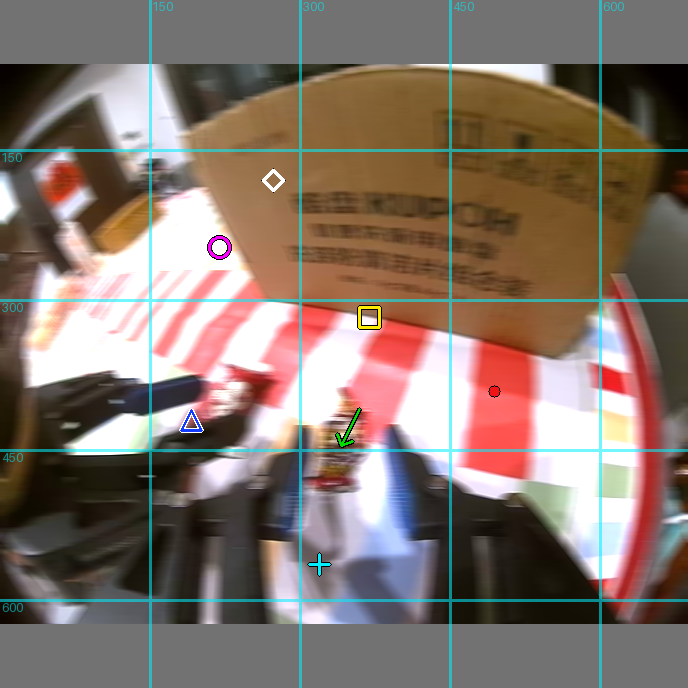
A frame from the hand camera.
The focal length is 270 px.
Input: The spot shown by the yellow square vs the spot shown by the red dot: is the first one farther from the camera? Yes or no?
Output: yes
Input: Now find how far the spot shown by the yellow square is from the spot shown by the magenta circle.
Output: 243 millimeters
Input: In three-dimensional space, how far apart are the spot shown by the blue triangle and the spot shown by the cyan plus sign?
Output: 124 millimeters
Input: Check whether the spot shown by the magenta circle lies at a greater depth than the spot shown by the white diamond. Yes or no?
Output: yes
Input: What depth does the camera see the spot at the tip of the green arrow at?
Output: 117 millimeters
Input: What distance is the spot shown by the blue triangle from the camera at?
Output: 157 millimeters
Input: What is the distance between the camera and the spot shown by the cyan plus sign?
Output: 102 millimeters
